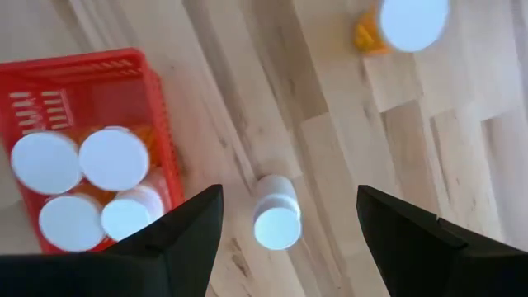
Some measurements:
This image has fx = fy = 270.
From the wrist cam's point of view, where is the basket at (79, 91) relative to the gripper's aim, horizontally and vertically?
A. 17.9 centimeters left and 2.1 centimeters down B. 17.9 centimeters left and 2.1 centimeters up C. 17.9 centimeters right and 2.1 centimeters up D. 17.9 centimeters right and 2.1 centimeters down
B. 17.9 centimeters left and 2.1 centimeters up
Work out how far the basket at (79, 91) is from the camera's viewpoint.
A. 12.5 centimeters B. 44.4 centimeters C. 23.6 centimeters
C. 23.6 centimeters
Ignoring left-right and up-down, how far ahead of the fingers along the gripper's pointing direction is the cap at (44, 157)?
A. 7.2 centimeters B. 11.6 centimeters C. 4.5 centimeters D. 2.8 centimeters
A. 7.2 centimeters
Is the cap at (44, 157) leftward or rightward of the gripper?
A. left B. right
A. left
